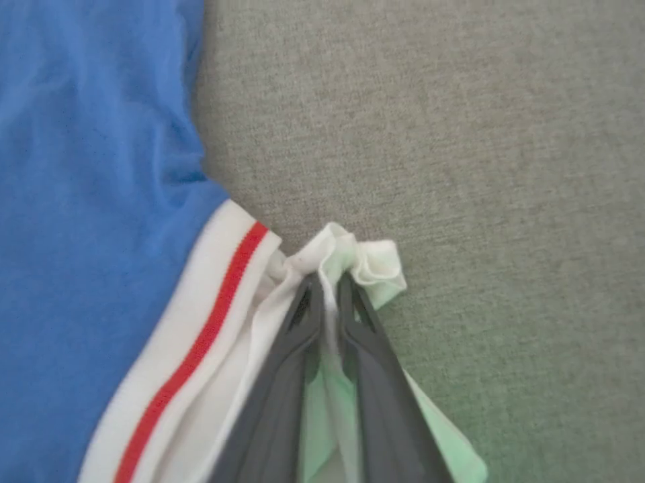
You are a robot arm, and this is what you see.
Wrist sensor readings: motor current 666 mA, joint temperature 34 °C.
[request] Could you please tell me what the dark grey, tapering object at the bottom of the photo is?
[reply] It appears to be the pair of jaws of the robot's or hand-held gripper.
[request] How far is pixel (220, 85) from me, looking through this camera in m? Answer in JSON.
[reply] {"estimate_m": 0.119}
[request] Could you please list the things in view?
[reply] Fabric, gripper jaws, a grey surface
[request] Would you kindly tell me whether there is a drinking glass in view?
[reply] No, there is no drinking glass in view.
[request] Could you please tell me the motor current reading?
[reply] The motor current reading is 666 mA.
[request] From where the camera stands, is pixel (533, 371) or pixel (211, 31) closer? Answer in JSON.
[reply] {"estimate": "pixel (533, 371)"}
